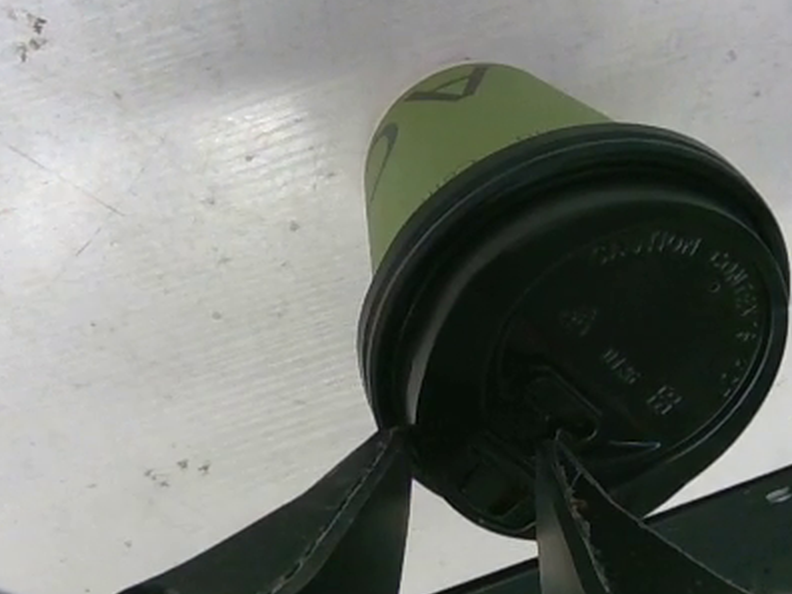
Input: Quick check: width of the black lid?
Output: 0.078 metres
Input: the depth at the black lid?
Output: 0.135 metres
